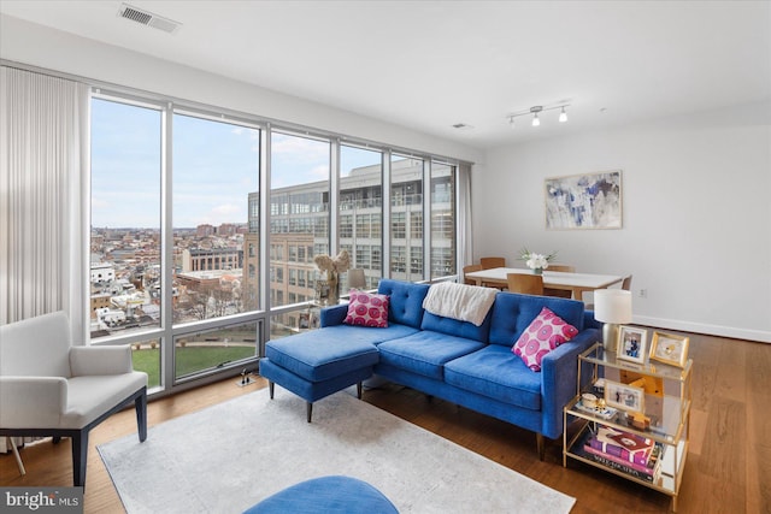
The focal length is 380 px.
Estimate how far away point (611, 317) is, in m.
2.27
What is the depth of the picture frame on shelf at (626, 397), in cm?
210.5
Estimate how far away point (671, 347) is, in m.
2.11
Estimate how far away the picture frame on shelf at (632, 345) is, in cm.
216.8
